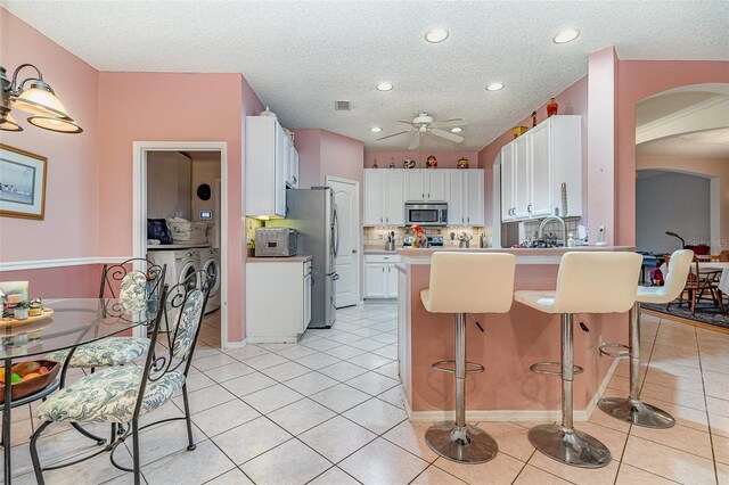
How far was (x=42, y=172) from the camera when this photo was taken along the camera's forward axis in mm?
2709

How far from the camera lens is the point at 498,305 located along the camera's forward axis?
1680mm

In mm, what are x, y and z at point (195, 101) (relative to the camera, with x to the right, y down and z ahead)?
(-1720, -1431, 3387)

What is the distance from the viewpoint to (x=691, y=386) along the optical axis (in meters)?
2.58

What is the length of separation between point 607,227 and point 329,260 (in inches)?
116

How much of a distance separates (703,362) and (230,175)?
191 inches

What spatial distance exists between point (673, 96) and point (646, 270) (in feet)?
19.6

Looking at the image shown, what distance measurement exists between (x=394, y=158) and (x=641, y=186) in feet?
27.0

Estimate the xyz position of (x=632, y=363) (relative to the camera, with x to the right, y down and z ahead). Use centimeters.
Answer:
(181, 82, 224)

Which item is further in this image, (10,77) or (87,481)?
(10,77)

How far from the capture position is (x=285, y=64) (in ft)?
10.5

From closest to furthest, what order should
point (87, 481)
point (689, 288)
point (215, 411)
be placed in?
point (87, 481), point (215, 411), point (689, 288)

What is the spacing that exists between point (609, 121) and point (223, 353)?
162 inches

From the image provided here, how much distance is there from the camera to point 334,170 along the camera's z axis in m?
5.36

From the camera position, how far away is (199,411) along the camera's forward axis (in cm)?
219

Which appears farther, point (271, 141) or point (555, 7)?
point (271, 141)

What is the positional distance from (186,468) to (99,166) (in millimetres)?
3059

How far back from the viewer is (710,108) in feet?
14.3

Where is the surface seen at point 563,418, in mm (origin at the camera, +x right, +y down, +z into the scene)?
(1092, 967, 1829)

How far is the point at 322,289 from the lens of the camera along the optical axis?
13.9ft

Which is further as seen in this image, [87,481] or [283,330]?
[283,330]

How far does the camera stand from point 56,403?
1371 millimetres

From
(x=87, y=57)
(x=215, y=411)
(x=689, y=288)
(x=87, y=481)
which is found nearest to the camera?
(x=87, y=481)
